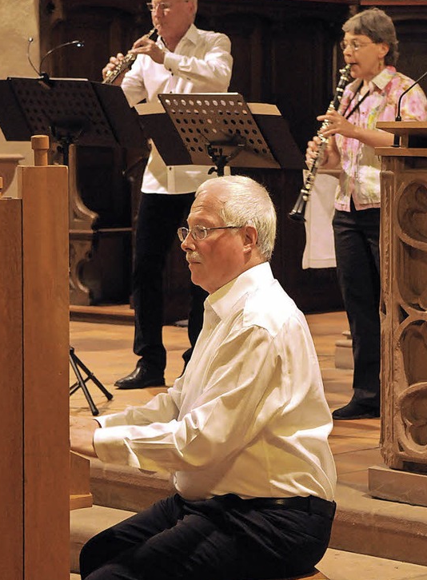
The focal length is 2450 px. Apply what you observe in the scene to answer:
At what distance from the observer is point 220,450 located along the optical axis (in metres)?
5.21

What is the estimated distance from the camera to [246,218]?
5.59 metres

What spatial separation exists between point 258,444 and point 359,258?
4.55 metres

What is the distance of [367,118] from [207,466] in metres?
4.64

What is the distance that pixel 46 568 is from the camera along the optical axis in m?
4.98

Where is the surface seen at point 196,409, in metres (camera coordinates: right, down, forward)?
(-0.04, 0.25, 5.21)

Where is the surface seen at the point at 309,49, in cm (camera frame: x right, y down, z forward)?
(67, -169, 1715)

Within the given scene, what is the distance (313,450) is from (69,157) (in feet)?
38.0

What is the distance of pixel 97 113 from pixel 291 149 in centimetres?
90

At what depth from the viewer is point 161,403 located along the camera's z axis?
5881mm

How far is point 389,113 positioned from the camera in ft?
31.7

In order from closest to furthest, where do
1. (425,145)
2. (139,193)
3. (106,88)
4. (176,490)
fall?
1. (176,490)
2. (425,145)
3. (106,88)
4. (139,193)

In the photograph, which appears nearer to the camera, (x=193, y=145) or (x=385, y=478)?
(x=385, y=478)

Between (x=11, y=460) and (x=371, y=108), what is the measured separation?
198 inches

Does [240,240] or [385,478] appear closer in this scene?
[240,240]

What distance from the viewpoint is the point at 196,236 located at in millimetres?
5573

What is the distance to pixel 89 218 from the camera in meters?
16.4

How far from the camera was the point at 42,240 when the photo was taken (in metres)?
4.83

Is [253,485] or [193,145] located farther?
[193,145]

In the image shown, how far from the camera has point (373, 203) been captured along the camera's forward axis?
967cm

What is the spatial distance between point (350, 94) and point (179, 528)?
15.9 ft

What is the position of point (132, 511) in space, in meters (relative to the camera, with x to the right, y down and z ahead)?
(-0.28, 0.77, 8.46)

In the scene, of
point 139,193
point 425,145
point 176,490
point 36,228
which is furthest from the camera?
point 139,193
